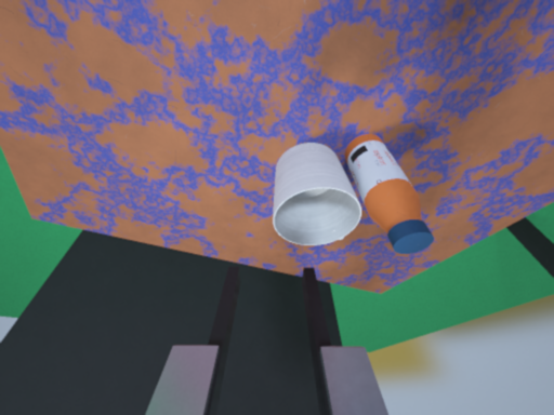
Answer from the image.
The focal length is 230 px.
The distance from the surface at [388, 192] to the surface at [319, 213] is 4.3 inches.
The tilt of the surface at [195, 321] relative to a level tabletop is 90 deg.
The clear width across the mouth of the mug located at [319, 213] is 3.5 inches.
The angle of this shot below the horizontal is 44 deg.
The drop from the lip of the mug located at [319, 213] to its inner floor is 3.0 inches.
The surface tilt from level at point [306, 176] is 88 deg.
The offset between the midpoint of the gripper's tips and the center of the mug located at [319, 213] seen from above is 3.1 inches.
